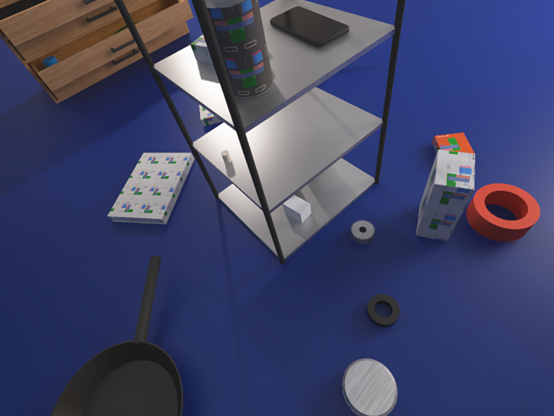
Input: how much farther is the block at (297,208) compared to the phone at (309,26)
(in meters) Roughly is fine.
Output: 0.20 meters.
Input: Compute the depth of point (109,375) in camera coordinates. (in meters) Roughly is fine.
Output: 0.61 meters.
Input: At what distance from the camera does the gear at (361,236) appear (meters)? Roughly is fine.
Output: 0.68 meters.
